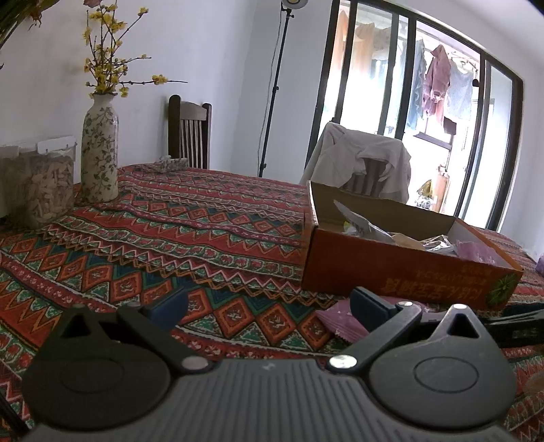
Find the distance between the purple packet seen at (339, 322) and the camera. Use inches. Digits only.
7.9
